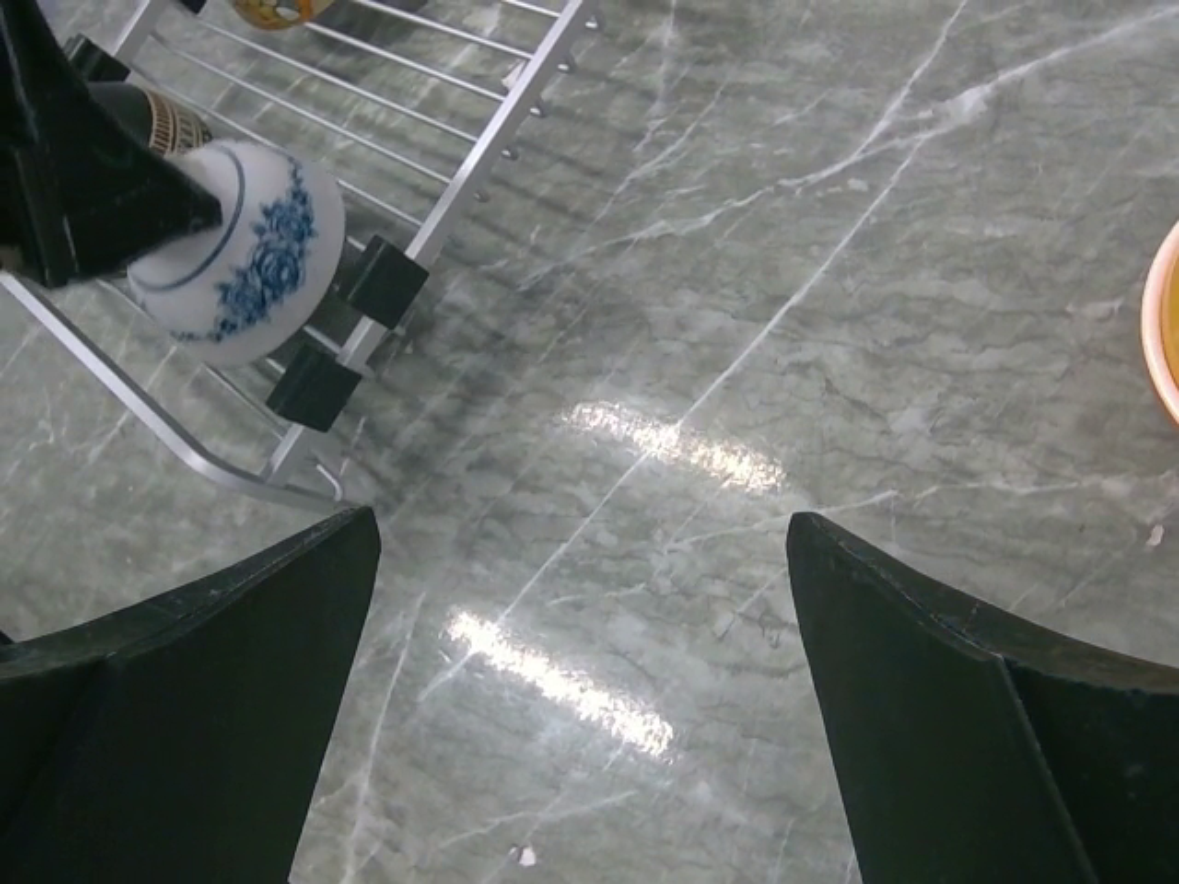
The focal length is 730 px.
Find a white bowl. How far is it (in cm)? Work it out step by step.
Pixel: (234, 286)
Edge pixels: (198, 356), (279, 151)
Size in the image = √((279 − 198)² + (356 − 151)²) = 220 px
Physical size ≈ 10.0 cm
Distance from the camera = focal length × physical size ÷ size in the image = 730 × 10.0 ÷ 220 = 33.2 cm
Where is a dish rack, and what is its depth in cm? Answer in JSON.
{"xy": [186, 32], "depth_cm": 53.0}
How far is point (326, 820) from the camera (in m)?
0.334
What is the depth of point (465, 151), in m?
0.398
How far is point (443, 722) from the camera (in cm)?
32.3
